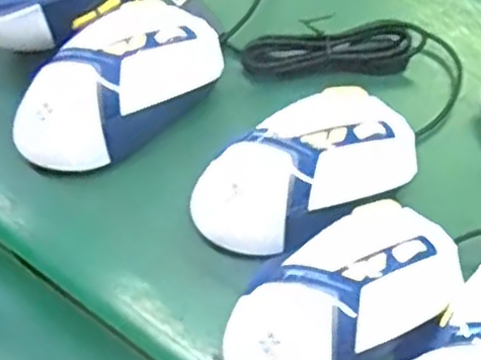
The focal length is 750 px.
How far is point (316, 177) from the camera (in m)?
0.38
